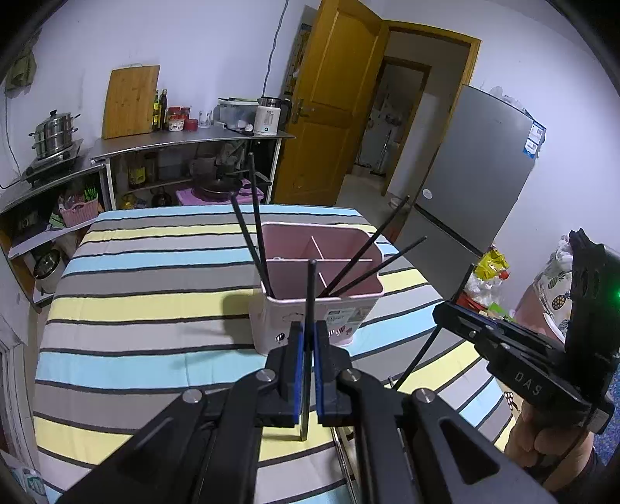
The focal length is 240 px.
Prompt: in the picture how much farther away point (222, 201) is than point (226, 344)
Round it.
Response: Something like 41 inches.

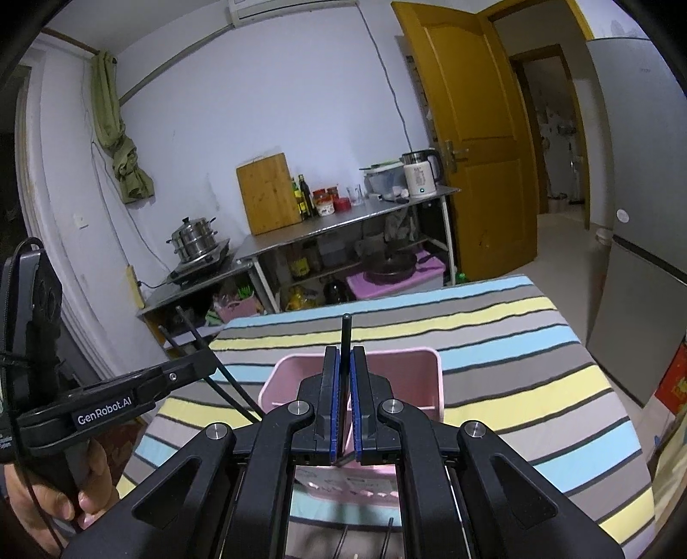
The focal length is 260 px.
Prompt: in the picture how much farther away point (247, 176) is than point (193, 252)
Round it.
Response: Something like 7 inches.

